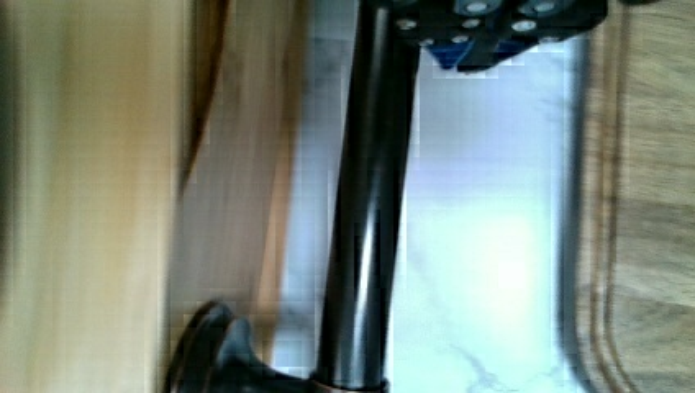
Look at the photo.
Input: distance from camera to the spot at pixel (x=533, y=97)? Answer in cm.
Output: Its depth is about 23.0 centimeters.
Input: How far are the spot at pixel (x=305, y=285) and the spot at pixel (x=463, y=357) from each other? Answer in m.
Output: 0.077 meters or so.
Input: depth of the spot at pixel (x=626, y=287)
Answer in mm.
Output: The depth is 216 millimeters.
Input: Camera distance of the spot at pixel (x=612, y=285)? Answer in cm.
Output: Maybe 21.7 centimeters.
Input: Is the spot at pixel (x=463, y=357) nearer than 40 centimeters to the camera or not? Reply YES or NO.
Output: YES
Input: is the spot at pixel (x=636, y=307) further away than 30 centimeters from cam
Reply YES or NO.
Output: NO
